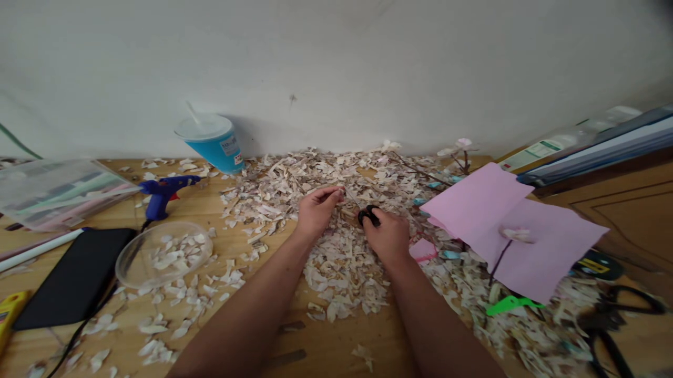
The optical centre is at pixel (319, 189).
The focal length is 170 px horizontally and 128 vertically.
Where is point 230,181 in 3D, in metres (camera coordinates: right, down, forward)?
(-0.214, -0.024, 0.400)

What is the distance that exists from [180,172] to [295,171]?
0.28m

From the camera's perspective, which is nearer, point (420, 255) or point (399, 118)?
point (420, 255)

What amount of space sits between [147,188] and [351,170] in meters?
0.40

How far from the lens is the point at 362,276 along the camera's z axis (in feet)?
0.95

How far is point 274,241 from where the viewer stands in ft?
1.06

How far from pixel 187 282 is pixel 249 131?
39.2 cm

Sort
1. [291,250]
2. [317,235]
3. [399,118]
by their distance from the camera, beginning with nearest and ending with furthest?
[291,250], [317,235], [399,118]

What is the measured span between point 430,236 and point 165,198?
0.53 meters

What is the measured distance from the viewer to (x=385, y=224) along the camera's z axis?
0.980ft

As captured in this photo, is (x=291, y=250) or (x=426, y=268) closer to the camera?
(x=291, y=250)

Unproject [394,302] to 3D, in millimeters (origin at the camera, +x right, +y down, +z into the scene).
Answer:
(123, 245, 271)

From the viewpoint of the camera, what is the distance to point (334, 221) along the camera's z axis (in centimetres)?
35.3

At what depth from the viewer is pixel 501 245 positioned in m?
0.33

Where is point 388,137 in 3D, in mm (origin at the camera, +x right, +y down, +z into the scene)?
(194, -191, 468)

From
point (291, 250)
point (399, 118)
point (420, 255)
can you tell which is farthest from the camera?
point (399, 118)

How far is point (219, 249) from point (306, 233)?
170mm

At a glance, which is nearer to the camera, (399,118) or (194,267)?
(194,267)

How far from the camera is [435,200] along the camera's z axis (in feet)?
1.08

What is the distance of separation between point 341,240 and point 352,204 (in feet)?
0.35

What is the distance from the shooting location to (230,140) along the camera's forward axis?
31.7 cm

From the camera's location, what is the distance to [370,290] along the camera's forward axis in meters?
0.28

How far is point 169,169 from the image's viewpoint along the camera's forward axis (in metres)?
0.40
